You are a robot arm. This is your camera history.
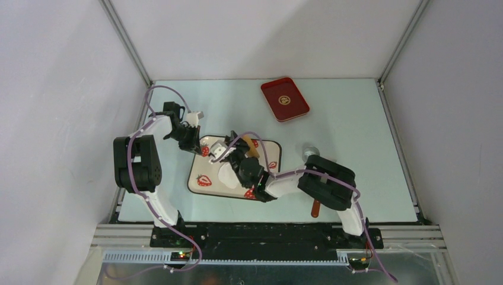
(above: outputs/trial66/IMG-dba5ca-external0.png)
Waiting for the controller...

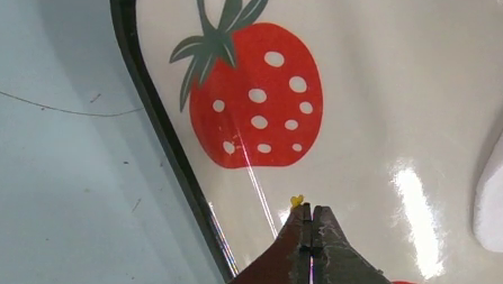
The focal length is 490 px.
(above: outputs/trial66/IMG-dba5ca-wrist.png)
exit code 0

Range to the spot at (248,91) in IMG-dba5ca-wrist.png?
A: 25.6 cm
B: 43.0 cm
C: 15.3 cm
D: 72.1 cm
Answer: C
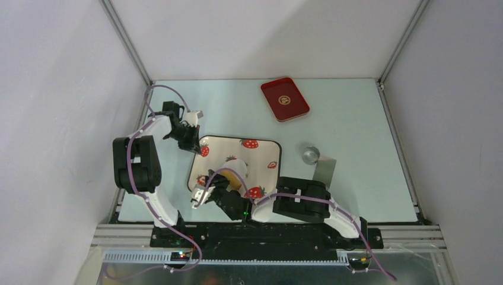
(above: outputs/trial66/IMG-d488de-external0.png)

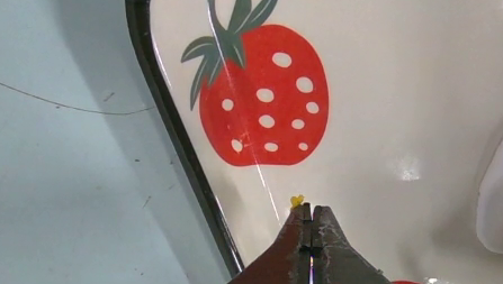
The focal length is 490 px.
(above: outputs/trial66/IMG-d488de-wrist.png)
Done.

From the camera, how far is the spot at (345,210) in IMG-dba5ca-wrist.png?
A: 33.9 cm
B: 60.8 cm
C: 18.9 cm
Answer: C
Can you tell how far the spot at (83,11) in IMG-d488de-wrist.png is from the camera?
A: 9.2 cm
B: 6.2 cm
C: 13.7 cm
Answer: C
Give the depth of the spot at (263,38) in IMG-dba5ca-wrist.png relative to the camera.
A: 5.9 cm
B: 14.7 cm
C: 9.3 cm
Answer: B
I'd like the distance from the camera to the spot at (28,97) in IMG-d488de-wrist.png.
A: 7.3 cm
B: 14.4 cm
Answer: B
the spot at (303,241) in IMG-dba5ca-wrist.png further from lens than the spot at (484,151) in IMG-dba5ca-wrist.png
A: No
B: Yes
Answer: A
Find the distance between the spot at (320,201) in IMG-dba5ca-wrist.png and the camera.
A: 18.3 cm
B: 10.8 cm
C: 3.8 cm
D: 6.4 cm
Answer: A
